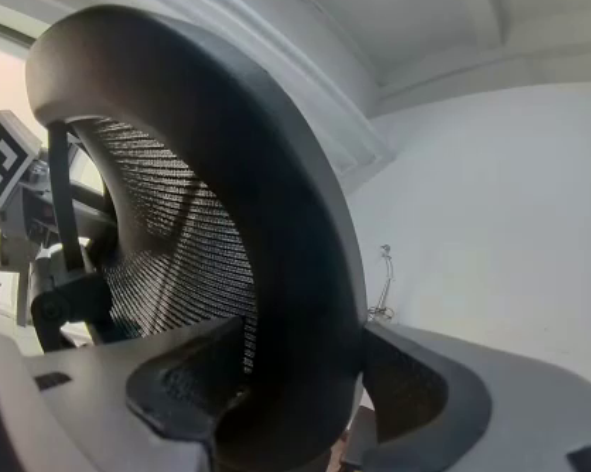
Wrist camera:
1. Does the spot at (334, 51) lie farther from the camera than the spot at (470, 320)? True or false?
true
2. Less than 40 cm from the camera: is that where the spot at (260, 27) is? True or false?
false
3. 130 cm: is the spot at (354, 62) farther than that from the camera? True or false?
true
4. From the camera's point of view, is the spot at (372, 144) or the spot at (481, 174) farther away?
the spot at (372, 144)
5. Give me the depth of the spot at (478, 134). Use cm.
around 97.0 cm
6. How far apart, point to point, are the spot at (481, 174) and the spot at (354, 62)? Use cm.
around 159.2 cm
